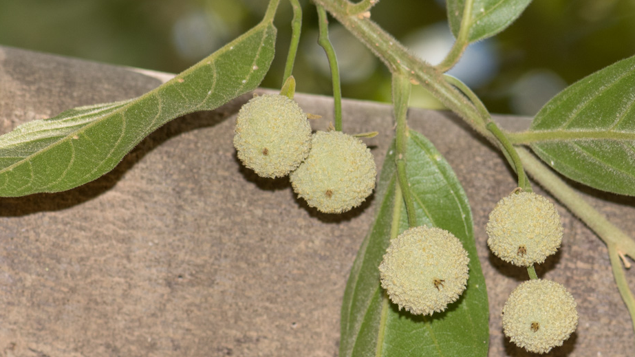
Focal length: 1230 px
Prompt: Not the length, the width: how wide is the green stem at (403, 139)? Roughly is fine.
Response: Best guess: 2 millimetres.

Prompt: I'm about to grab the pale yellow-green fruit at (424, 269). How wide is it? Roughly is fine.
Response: I'd put it at 14 millimetres.

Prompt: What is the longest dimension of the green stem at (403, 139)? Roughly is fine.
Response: It's about 26 millimetres long.

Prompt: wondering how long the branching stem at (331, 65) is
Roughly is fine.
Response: Best guess, 21 millimetres.

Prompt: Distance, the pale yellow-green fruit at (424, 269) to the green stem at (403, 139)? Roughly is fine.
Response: My estimate is 29 millimetres.

